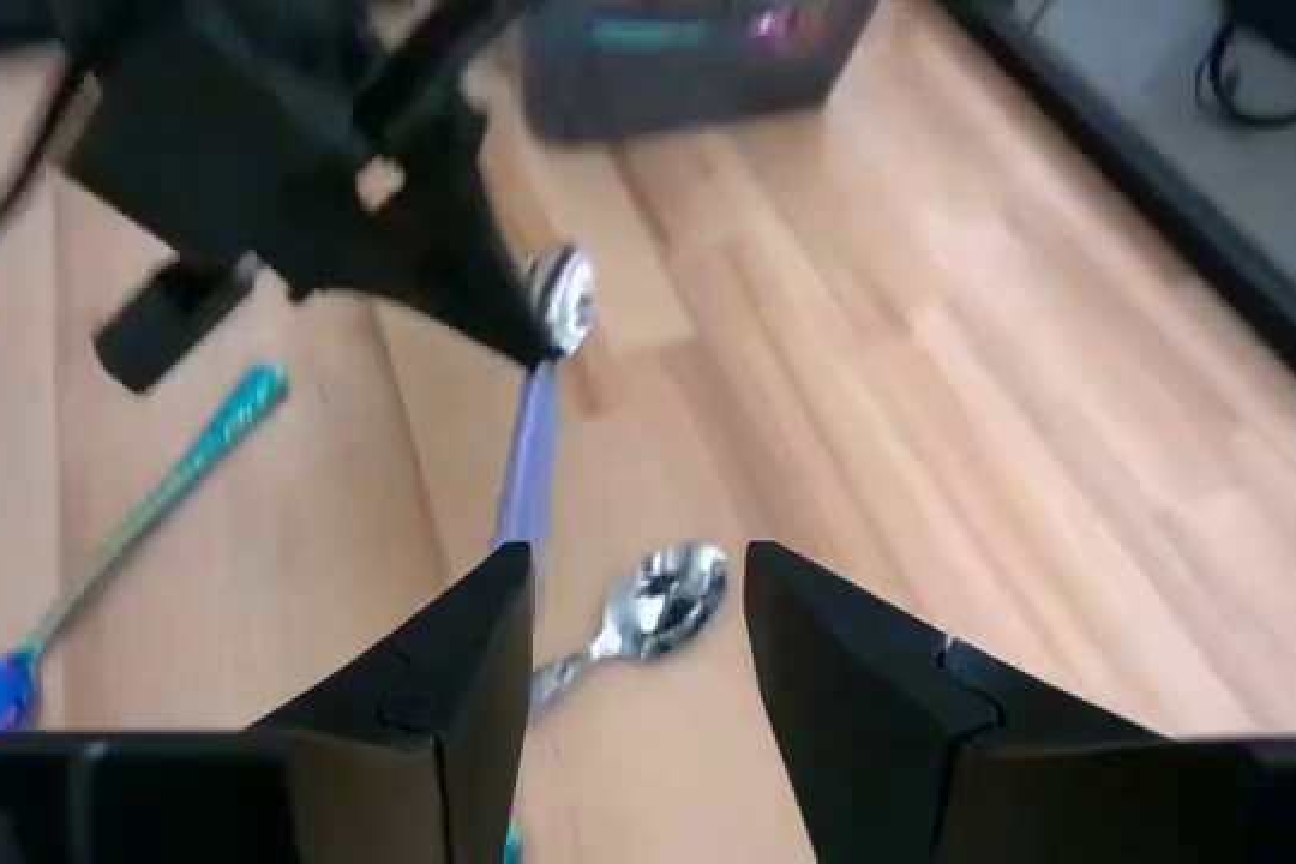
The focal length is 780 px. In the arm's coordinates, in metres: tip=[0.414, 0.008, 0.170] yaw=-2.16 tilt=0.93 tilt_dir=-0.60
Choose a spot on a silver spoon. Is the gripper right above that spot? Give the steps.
Silver spoon: at (666, 598)
Spot straight below the gripper: (603, 782)
Error right in the picture ≈ 0.022 m
Error up in the picture ≈ 0.057 m
Picture right, in the arm's axes = (cos(yaw), sin(yaw)) = (cos(-2.16), sin(-2.16)) = (-0.556, -0.831)
Picture up, in the arm's axes = (-sin(yaw), cos(yaw)) = (0.831, -0.556)
Move = error right * picture right + error up * picture up = 0.022 * (-0.556, -0.831) + 0.057 * (0.831, -0.556) = (0.035, -0.050) m
New position = tip + move = (0.414, 0.008) + (0.035, -0.050) = (0.449, -0.042) m
Distance to move = sqrt(0.035^2 + (-0.050)^2) = 0.061 m
Lined up (within 0.02 m)? 0.061 >= 0.02, so no
